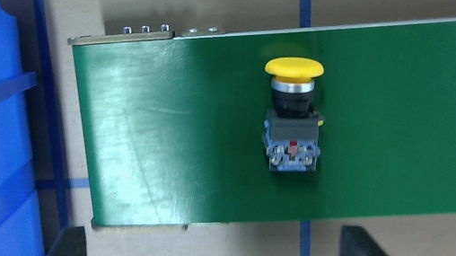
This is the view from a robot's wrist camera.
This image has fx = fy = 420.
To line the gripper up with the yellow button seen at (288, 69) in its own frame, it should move 6 cm to the right and 5 cm up.
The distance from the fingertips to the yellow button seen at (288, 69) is 17 cm.
